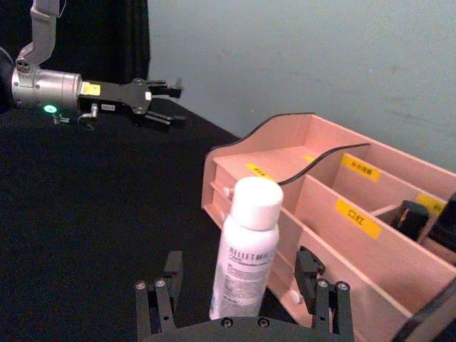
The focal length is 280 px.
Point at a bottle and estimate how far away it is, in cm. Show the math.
Location: (249, 239)
Endpoints: (220, 246), (274, 254)
Size in the image = √((274 − 220)² + (254 − 246)²) = 55 px
Actual size ≈ 4.1 cm
Depth = focal length × actual size ÷ size in the image = 280 × 4.1 ÷ 55 = 20.9 cm
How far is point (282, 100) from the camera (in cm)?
57.9
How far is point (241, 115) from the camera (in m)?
0.689
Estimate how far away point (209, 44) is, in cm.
72.5
